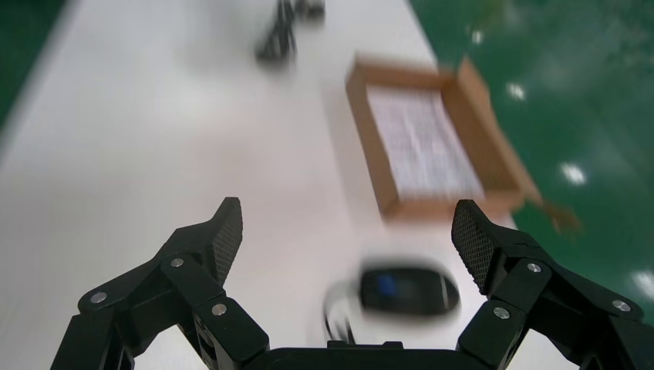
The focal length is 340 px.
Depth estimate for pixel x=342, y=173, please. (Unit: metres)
0.421

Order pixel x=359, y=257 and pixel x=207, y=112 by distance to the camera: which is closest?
pixel x=359, y=257

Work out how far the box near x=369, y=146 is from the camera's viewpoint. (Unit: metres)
0.441

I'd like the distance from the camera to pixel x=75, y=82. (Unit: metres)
0.407

